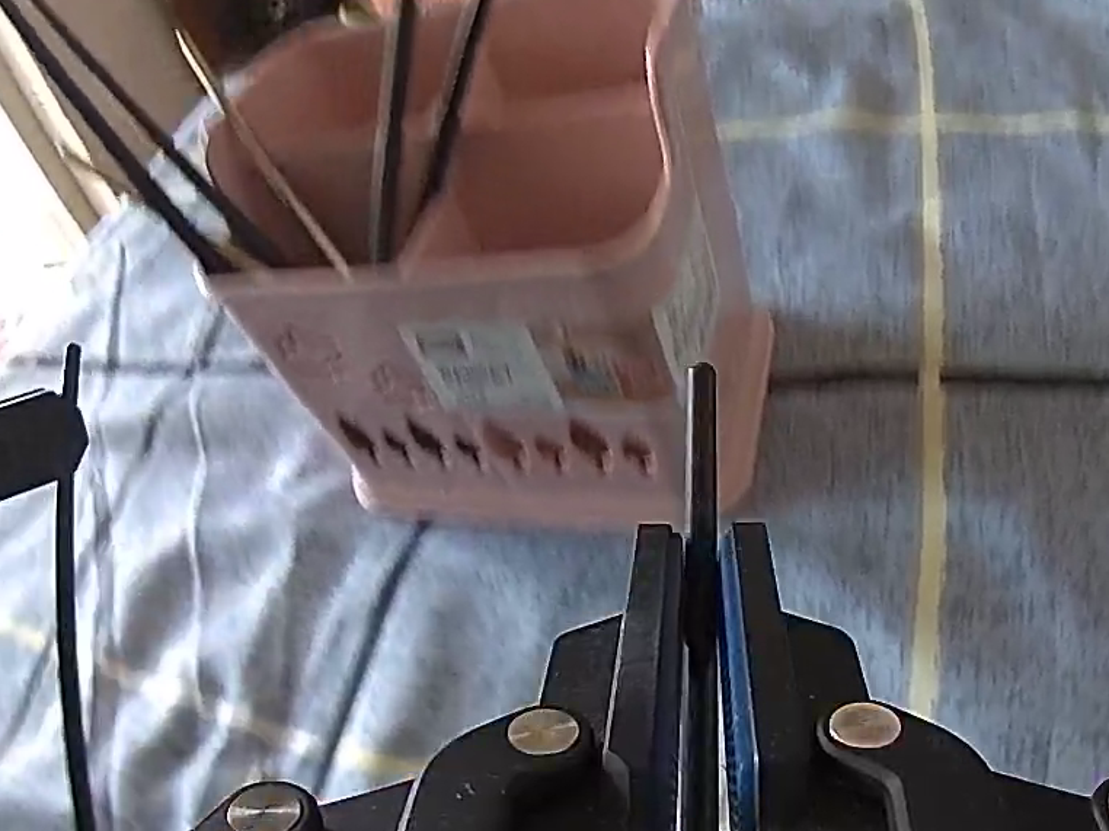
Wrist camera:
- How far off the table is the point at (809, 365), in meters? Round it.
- Its height is 0.00 meters.
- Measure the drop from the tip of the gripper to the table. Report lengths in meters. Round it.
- The drop is 0.11 meters.
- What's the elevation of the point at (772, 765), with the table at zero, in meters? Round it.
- It's 0.15 meters up.
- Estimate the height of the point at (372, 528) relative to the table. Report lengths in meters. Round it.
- Its height is 0.00 meters.
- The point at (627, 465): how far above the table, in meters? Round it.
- Its height is 0.02 meters.
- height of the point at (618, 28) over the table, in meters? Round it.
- Its height is 0.12 meters.
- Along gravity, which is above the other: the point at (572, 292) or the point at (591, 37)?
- The point at (591, 37) is higher.
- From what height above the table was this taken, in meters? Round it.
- The camera is at 0.23 meters.
